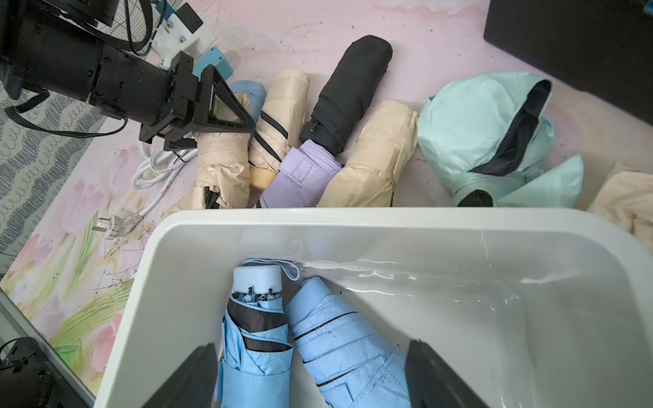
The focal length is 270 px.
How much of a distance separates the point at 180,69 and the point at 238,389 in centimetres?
27.7

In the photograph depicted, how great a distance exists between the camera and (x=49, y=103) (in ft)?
1.643

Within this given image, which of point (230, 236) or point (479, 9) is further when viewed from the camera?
point (479, 9)

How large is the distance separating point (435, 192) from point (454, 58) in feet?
0.595

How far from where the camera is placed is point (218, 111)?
0.298 meters

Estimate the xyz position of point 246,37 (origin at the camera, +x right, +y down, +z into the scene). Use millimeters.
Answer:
(-156, -298, 513)

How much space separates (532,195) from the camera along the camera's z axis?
22.2 cm

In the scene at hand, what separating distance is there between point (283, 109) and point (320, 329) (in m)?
0.253

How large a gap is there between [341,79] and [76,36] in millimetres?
264

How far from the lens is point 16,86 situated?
19.0cm

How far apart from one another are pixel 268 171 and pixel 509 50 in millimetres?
324

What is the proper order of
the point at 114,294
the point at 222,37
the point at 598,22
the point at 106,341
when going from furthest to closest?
the point at 222,37
the point at 114,294
the point at 106,341
the point at 598,22

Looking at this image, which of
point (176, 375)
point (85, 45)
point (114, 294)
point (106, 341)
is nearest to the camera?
point (176, 375)

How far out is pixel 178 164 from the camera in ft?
1.365

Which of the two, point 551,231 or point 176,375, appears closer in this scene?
point 176,375

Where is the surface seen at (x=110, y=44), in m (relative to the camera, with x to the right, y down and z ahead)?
(-0.192, -0.132, 0.227)

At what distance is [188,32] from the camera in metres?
0.293

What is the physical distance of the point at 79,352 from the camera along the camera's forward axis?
35.6 cm

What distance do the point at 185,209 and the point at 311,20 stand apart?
36.9 centimetres

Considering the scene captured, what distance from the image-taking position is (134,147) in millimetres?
487

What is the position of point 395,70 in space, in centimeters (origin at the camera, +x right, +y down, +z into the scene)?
(9.5, -17.4, 38.7)

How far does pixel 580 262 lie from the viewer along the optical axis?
0.149 m
